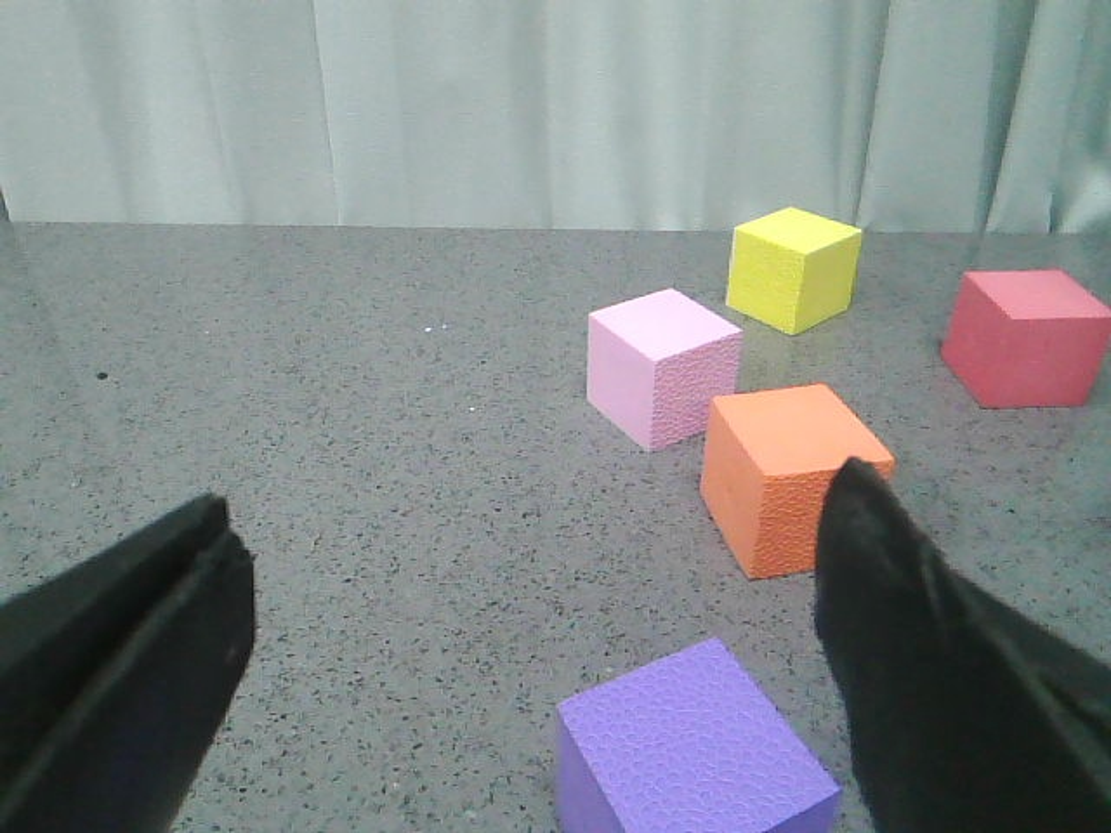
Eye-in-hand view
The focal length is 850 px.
Between the orange foam cube at (x=776, y=443) and the top block at (x=792, y=264), the one closer to the camera is the orange foam cube.
To fit around the top block at (x=792, y=264), the fingers should spread 0.09 m.
The estimated depth of the purple cube at (x=677, y=745) from the camera is 0.25 m.
